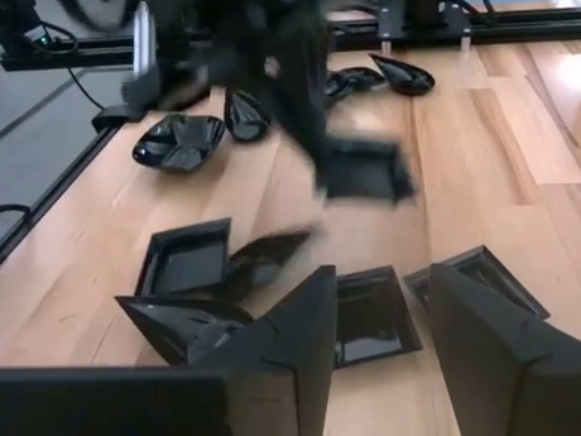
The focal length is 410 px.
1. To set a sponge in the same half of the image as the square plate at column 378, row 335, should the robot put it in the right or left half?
Right.
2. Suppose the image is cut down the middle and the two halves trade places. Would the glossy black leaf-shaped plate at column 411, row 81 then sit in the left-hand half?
Yes.
